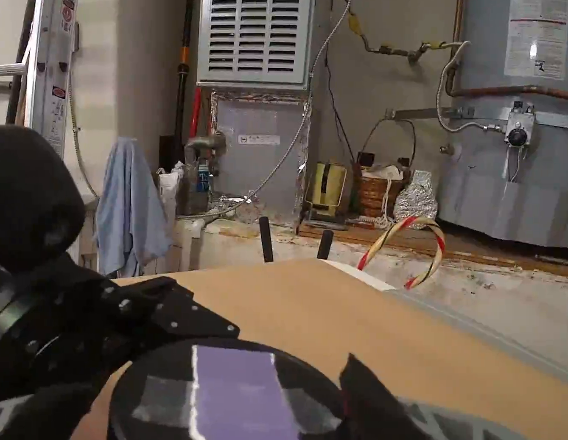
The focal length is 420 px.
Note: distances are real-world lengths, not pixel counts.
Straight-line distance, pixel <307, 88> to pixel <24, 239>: 1.28 metres.
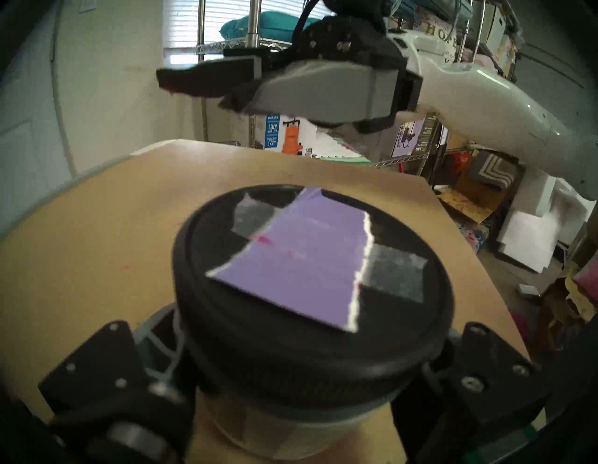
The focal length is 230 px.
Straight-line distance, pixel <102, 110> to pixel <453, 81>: 1.04 metres.
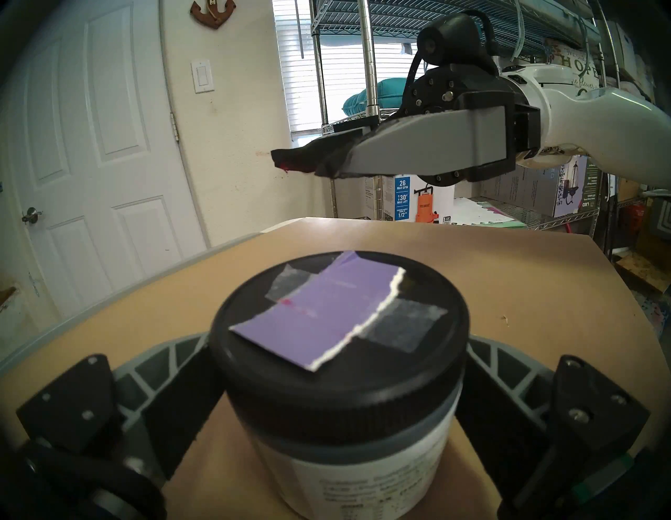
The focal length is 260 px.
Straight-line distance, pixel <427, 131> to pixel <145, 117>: 1.13 metres.
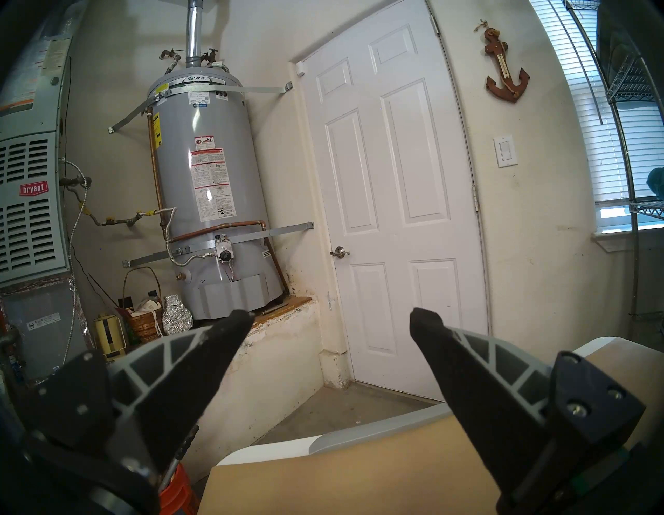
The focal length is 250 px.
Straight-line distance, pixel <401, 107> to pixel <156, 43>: 1.98 metres.
